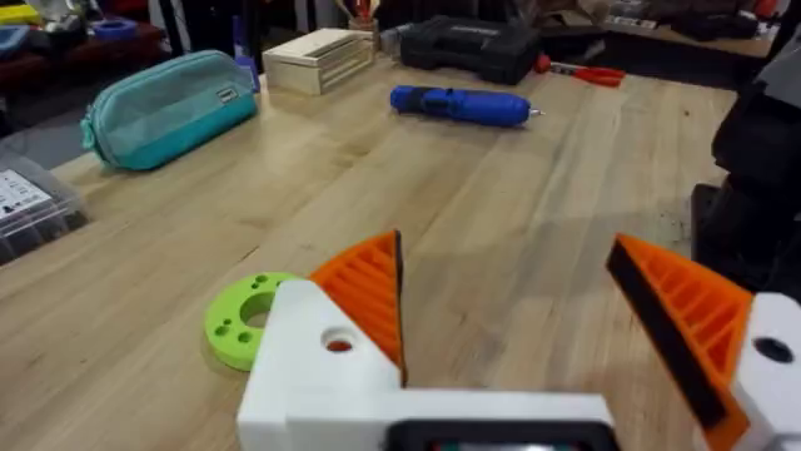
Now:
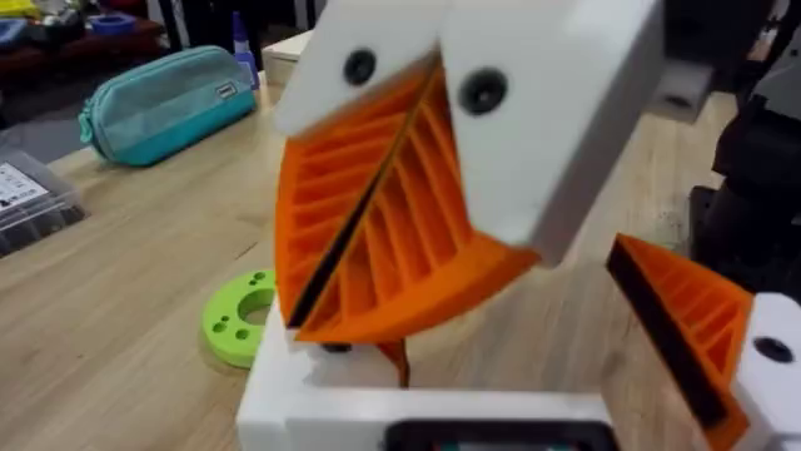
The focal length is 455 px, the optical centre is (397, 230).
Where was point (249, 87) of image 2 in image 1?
[250, 90]
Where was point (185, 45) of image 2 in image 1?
[187, 50]
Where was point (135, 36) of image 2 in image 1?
[137, 41]
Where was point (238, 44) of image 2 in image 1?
[238, 48]
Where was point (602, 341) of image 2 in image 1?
[604, 341]
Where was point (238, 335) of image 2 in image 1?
[240, 338]
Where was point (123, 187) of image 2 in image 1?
[125, 192]
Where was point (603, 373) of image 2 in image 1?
[605, 374]
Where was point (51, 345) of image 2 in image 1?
[55, 349]
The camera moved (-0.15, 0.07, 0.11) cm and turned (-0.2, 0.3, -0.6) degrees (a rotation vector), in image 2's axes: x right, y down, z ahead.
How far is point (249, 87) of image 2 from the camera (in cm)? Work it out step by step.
In image 1: (250, 90)
Lens distortion: small
With the camera's turn undone = (250, 90) rotated by (0.2, -0.3, 0.6) degrees = (249, 86)
Parallax in y = 86 - 87 = -1 px, too small to triangulate
Estimated depth ≈ 67.9 cm
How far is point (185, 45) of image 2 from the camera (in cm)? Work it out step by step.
In image 1: (187, 50)
Lens distortion: small
With the camera's turn undone = (187, 50) rotated by (0.2, -0.3, 0.6) degrees = (186, 46)
Parallax in x = 186 - 185 = 1 px, too small to triangulate
Estimated depth ≈ 264.7 cm
